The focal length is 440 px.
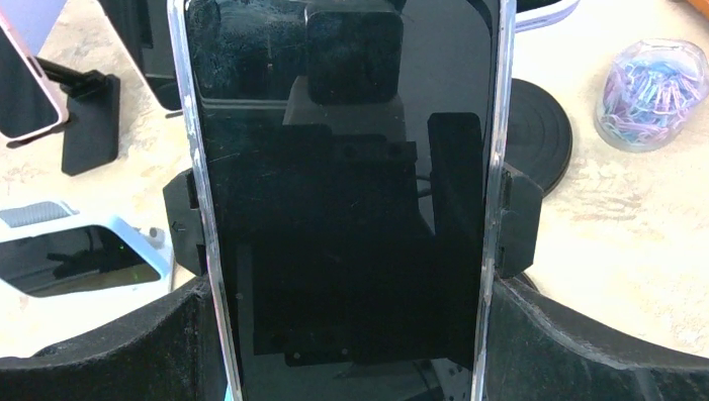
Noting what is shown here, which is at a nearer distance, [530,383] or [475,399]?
[530,383]

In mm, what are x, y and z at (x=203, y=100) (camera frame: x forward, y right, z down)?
(99, -33, -22)

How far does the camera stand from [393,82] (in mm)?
99

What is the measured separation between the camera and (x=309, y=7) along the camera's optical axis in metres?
0.094

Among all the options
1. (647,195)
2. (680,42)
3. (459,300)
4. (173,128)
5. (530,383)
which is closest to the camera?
(530,383)

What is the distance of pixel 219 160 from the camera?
103 millimetres

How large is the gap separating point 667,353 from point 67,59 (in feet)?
2.238

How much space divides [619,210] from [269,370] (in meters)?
0.284

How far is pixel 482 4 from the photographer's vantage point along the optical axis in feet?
0.316

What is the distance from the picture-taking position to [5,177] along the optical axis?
0.529 meters

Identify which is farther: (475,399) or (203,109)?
(475,399)

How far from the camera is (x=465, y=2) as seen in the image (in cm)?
9.6

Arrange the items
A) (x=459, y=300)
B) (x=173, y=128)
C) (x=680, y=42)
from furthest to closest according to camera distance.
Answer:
(x=173, y=128)
(x=680, y=42)
(x=459, y=300)

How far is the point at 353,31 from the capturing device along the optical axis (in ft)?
0.314

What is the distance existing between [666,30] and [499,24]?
33.1 centimetres

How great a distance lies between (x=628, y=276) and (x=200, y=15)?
1.000 feet

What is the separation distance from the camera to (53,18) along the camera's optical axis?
0.615 m

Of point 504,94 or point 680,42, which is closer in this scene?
point 504,94

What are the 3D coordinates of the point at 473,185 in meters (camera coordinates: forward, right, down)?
(0.107, 0.029, -0.004)

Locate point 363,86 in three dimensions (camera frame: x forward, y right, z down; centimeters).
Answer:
(9.9, 0.2, -2.5)

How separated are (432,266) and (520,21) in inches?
3.67

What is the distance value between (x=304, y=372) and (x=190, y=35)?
0.287ft

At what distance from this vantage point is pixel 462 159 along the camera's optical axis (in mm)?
105
